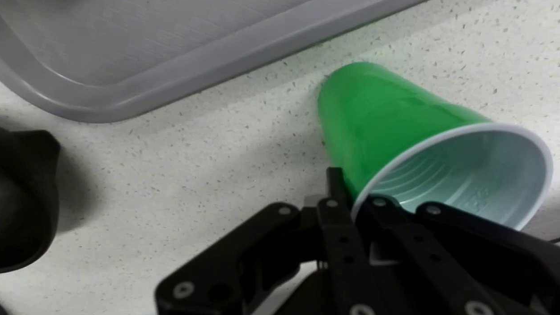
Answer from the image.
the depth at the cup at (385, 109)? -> Roughly 0.149 metres
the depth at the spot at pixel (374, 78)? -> Roughly 0.185 metres
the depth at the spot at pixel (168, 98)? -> Roughly 0.213 metres
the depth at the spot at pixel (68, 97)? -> Roughly 0.214 metres
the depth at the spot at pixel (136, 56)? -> Roughly 0.211 metres
